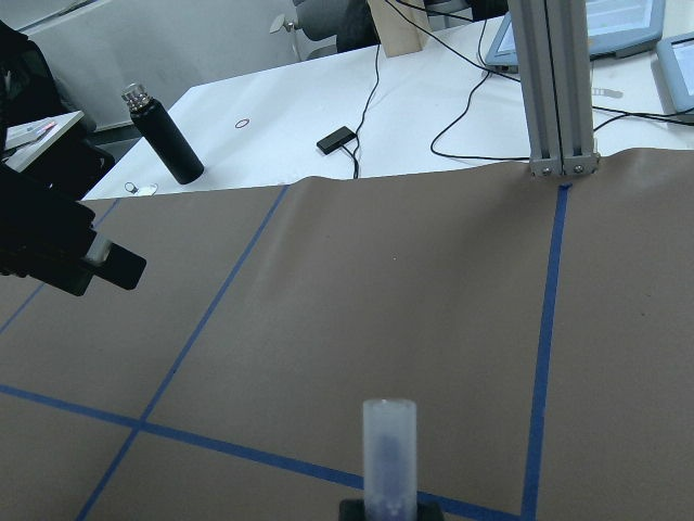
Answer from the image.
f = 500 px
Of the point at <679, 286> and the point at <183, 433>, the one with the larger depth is the point at <183, 433>.
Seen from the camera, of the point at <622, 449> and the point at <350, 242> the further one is the point at <350, 242>.
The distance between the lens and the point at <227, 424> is 501 millimetres.
